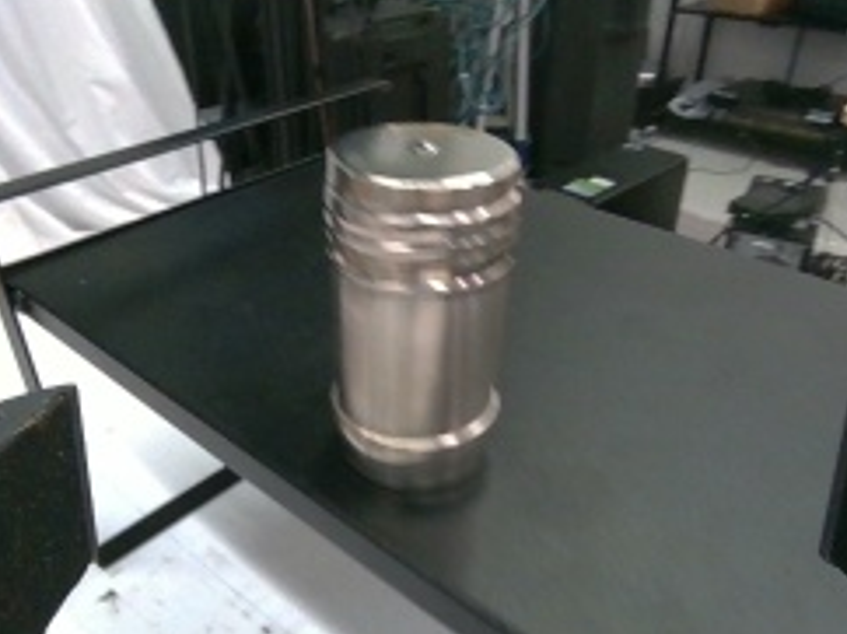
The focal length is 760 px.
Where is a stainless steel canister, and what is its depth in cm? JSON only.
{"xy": [425, 176], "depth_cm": 14.6}
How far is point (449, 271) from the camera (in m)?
0.153
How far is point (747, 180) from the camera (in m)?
2.459
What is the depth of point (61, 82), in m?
1.734
